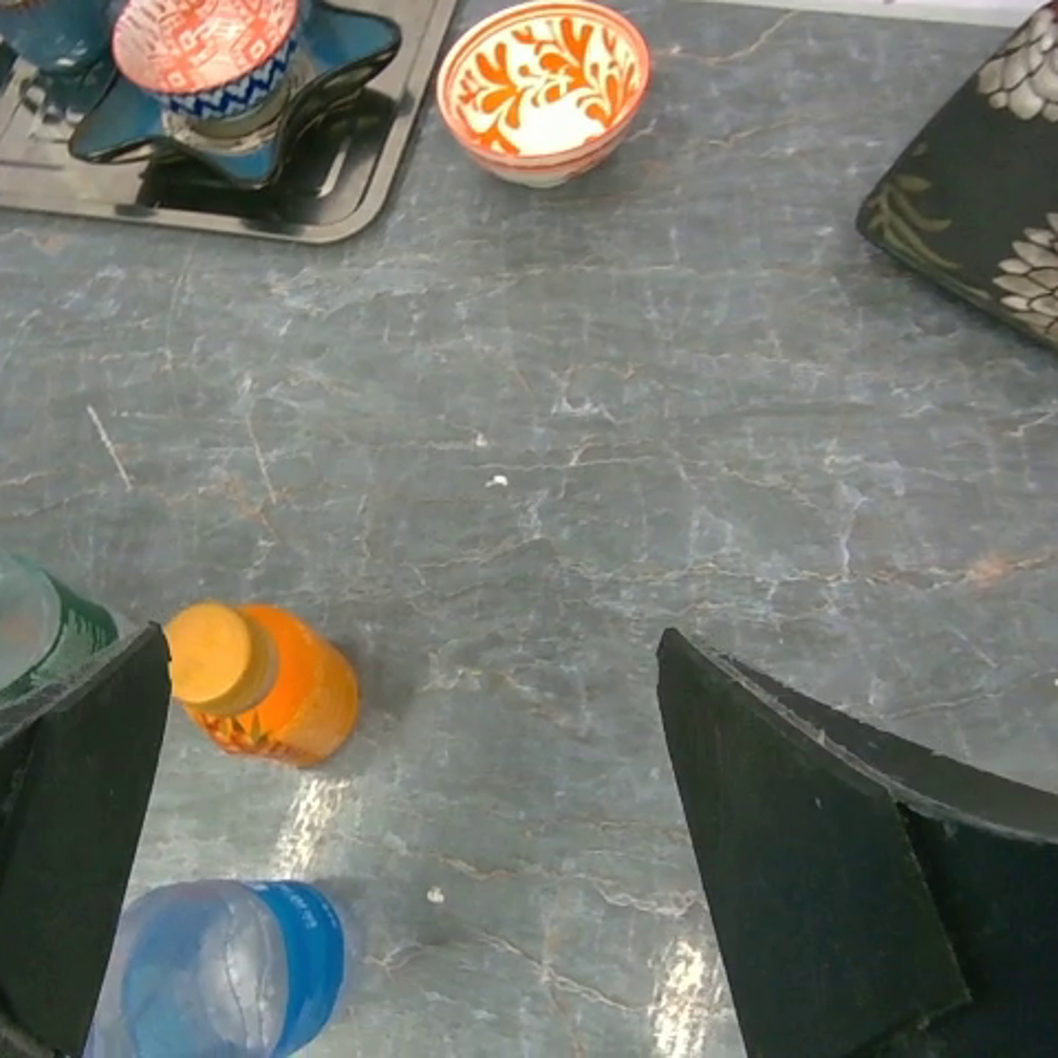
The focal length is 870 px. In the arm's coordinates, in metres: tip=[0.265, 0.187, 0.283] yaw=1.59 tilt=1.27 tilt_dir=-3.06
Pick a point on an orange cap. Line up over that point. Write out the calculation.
Orange cap: pixel (223, 655)
Going straight down, the gripper lands at: (533, 799)
Error right in the picture ≈ -0.102 m
Error up in the picture ≈ 0.042 m
Picture right, in the arm's axes = (cos(yaw), sin(yaw)) = (cos(1.59), sin(1.59)) = (-0.019, 1.000)
Picture up, in the arm's axes = (-sin(yaw), cos(yaw)) = (-1.000, -0.019)
Move = error right × picture right + error up × picture up = -0.102 × (-0.019, 1.000) + 0.042 × (-1.000, -0.019) = (-0.040, -0.103) m
Goal = tip + move = (0.265, 0.187) + (-0.040, -0.103) = (0.225, 0.084) m
Length of the move = √((-0.040)² + (-0.103)²) = 0.110 m
Lined up before the move (within 0.02 m)? 0.110 ≥ 0.02, so no
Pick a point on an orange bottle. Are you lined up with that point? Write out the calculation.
Orange bottle: pixel (263, 684)
Going straight down, the gripper lands at: (533, 799)
Error right in the picture ≈ -0.092 m
Error up in the picture ≈ 0.035 m
Picture right, in the arm's axes = (cos(yaw), sin(yaw)) = (cos(1.59), sin(1.59)) = (-0.019, 1.000)
Picture up, in the arm's axes = (-sin(yaw), cos(yaw)) = (-1.000, -0.019)
Move = error right × picture right + error up × picture up = -0.092 × (-0.019, 1.000) + 0.035 × (-1.000, -0.019) = (-0.033, -0.093) m
Goal = tip + move = (0.265, 0.187) + (-0.033, -0.093) = (0.232, 0.094) m
Length of the move = √((-0.033)² + (-0.093)²) = 0.099 m
Lined up (within 0.02 m)? 0.099 ≥ 0.02, so no
